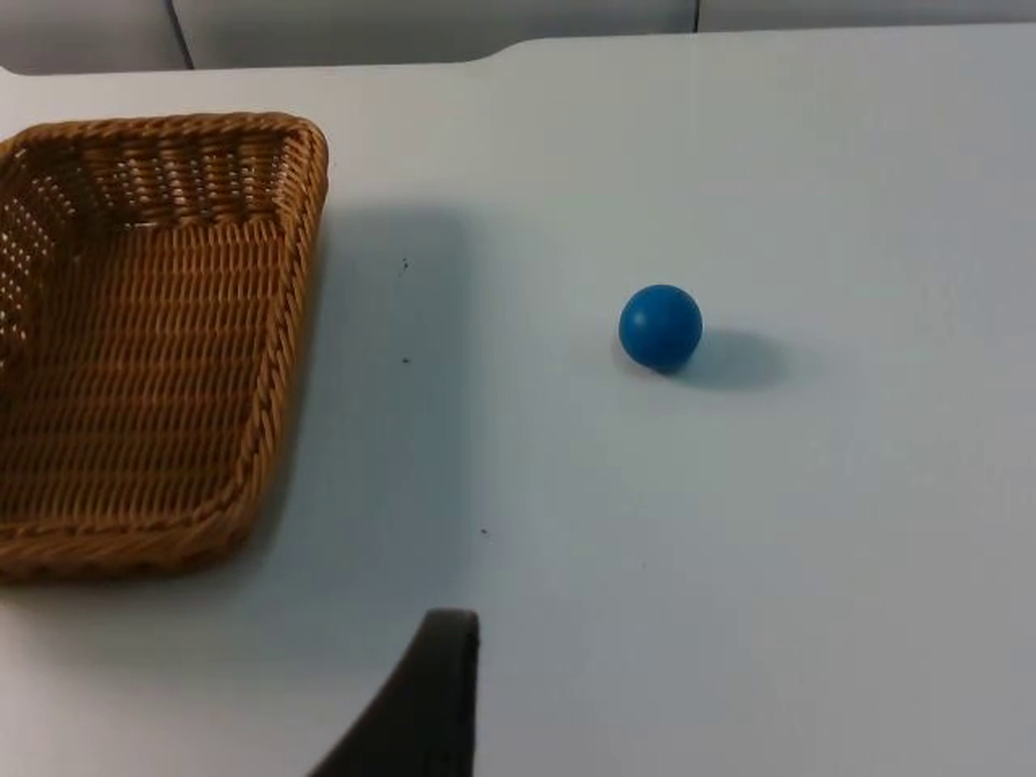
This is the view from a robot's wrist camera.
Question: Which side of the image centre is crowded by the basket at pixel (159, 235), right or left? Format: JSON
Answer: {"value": "left"}

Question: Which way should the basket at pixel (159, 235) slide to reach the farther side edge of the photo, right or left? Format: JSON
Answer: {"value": "right"}

